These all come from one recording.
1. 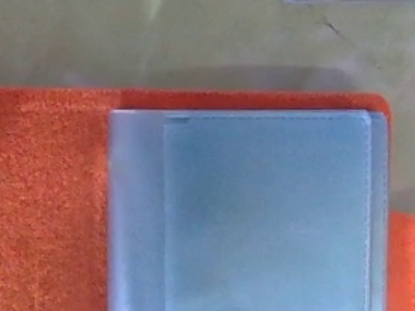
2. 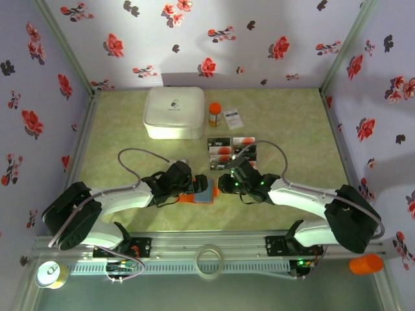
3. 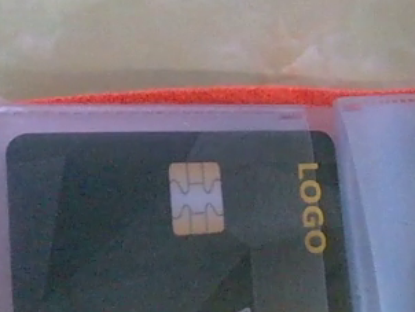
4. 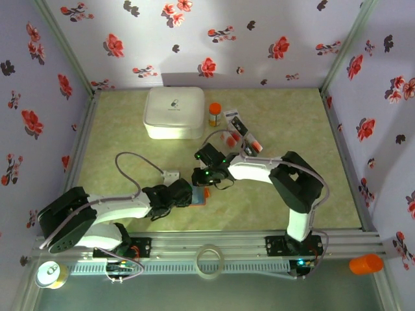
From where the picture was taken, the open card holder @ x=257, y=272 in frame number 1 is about 13.3 centimeters away.
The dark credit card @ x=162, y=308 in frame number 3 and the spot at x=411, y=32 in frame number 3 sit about 7.7 centimeters from each other.
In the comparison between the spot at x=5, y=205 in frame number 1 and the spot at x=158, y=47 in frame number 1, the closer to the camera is the spot at x=5, y=205 in frame number 1.
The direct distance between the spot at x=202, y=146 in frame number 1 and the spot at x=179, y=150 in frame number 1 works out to 0.5 centimeters.
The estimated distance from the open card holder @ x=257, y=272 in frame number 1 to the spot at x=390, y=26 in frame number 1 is 8.2 centimeters.
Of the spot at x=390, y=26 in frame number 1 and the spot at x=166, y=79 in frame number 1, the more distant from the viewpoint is the spot at x=390, y=26 in frame number 1.
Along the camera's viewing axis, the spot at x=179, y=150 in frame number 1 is 12.1 centimeters out.
